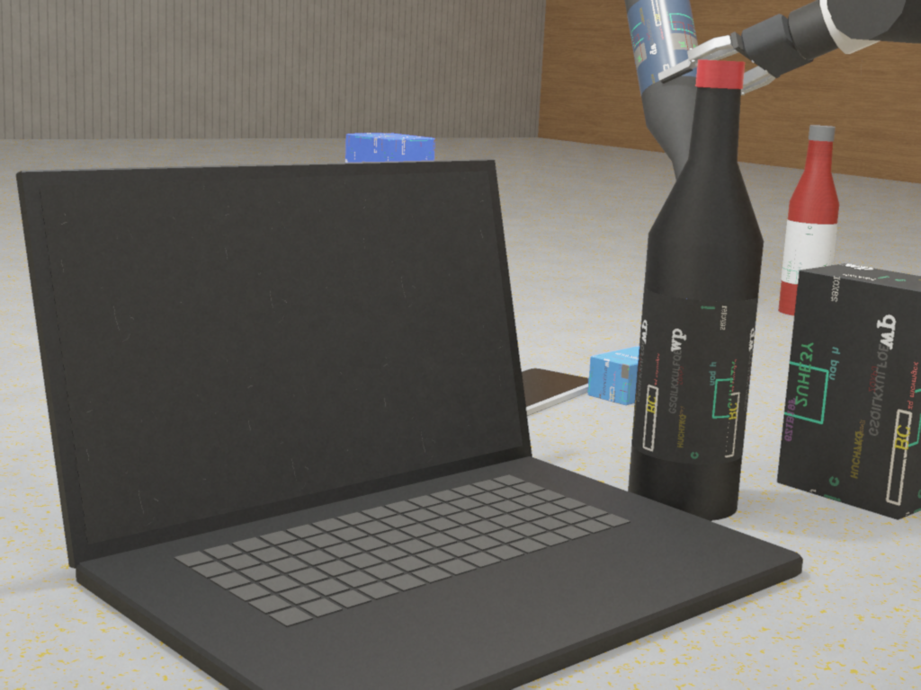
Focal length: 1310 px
> Guess how far the laptop at [333, 434] is from the lens. Give it in feet. Roughly is fine.
3 ft
> I'd like the distance from the camera to the bottle at [657, 54]. Give it in feet. Roughly is fine.
5 ft
> camera to the surface at [468, 39] distance pls
Give it in feet. Roughly is fine.
15 ft
> From the laptop at [333, 434], how far is the bottle at [657, 54] (feet)? Roughly is fine.
3 ft
> what is distance of the surface at [310, 168] to the camera
Give it in feet. Roughly is fine.
3 ft
